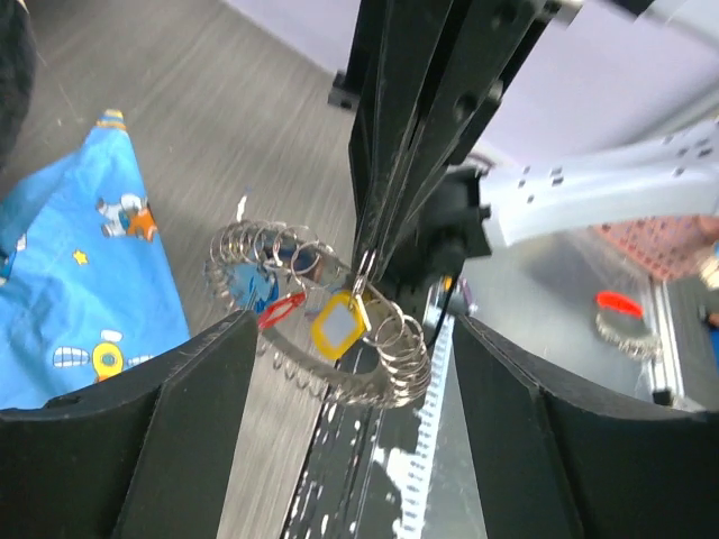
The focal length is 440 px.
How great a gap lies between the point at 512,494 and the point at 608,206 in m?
0.342

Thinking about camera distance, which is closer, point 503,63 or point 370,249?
point 503,63

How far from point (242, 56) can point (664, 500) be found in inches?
24.07

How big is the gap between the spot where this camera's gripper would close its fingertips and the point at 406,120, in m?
0.082

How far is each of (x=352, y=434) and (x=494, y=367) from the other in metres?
0.342

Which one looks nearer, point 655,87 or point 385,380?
point 385,380

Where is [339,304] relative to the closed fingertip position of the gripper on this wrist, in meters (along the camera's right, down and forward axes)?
(-0.007, -0.002, 0.053)

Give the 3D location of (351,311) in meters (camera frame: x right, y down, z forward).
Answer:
(-0.004, 0.018, 0.200)

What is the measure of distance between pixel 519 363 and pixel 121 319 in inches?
13.26

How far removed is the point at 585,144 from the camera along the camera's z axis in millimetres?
682

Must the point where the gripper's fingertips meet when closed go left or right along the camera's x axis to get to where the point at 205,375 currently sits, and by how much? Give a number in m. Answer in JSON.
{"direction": "left", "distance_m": 0.033}

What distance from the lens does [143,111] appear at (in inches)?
17.78

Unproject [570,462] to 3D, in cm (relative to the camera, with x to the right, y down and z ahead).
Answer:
(3.2, 2.9, 6.7)

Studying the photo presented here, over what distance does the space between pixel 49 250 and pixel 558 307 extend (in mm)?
621

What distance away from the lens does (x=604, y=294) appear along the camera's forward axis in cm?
71.2

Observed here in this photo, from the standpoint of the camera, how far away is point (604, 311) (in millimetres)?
695

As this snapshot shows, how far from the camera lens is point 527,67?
0.618 metres

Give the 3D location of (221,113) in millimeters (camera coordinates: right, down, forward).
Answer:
(-157, -180, 500)

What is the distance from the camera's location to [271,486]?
0.364m

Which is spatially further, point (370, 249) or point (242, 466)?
point (242, 466)

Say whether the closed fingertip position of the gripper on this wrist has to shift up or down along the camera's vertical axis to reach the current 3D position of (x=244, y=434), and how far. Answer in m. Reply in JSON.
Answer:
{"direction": "down", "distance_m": 0.120}

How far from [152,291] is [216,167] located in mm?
160

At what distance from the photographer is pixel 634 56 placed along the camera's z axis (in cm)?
57.0

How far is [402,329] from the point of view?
0.206 metres

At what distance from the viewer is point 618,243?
78.3cm

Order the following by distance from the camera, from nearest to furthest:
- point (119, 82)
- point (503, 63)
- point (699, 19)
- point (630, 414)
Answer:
point (630, 414) → point (503, 63) → point (699, 19) → point (119, 82)

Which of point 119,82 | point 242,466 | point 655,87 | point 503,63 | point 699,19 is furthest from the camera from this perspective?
point 655,87
